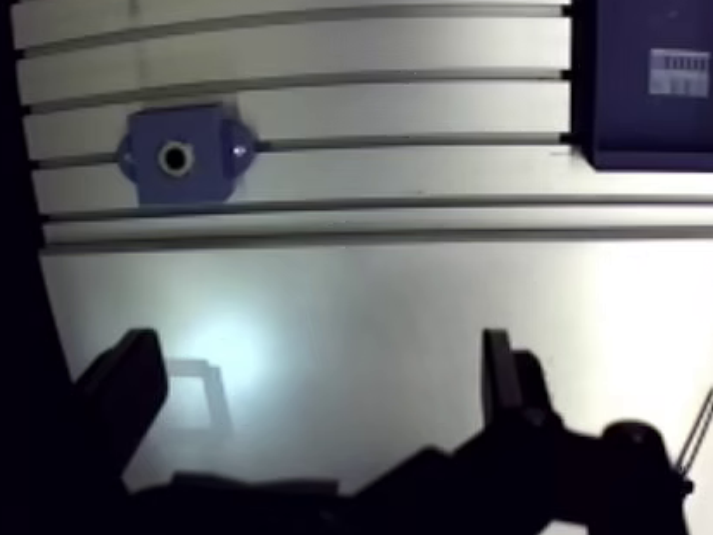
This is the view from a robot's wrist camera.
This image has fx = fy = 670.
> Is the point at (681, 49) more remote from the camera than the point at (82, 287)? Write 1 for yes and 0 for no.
0
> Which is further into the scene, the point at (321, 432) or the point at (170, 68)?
The point at (321, 432)
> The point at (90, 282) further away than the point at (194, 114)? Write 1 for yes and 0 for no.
1
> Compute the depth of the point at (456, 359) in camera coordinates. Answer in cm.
55.5cm
